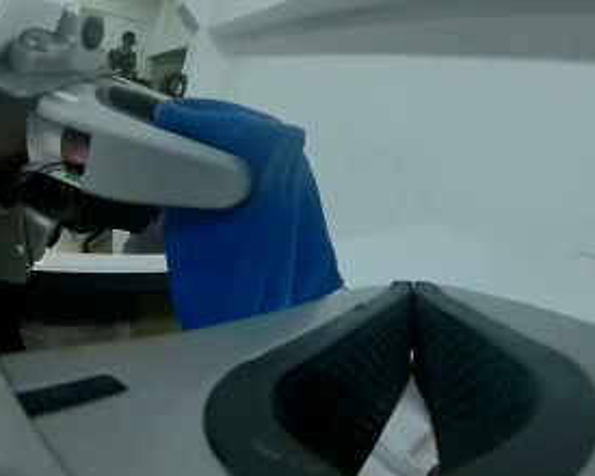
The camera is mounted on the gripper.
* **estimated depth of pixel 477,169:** 0.576 meters.
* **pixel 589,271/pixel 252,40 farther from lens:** Pixel 252,40.
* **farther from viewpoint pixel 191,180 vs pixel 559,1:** Pixel 559,1.
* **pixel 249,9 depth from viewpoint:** 1.234 meters.
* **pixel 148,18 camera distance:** 4.115 meters.
